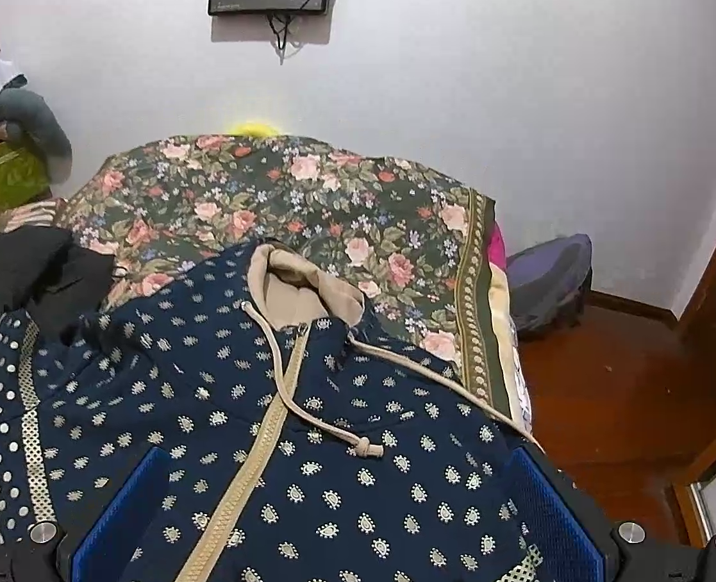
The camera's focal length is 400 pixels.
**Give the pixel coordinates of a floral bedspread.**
x=283, y=201

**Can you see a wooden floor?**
Yes

